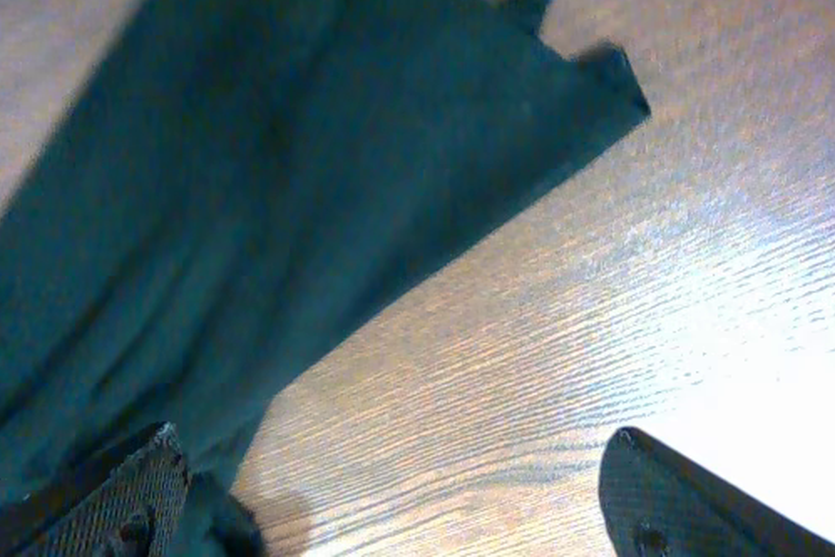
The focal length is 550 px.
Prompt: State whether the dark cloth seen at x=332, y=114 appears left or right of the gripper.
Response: Left

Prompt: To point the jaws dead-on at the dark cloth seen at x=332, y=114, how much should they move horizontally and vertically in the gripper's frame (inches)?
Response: Left by 1.2in, up by 1.0in

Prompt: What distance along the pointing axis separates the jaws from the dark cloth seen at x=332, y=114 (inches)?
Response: 7.5in

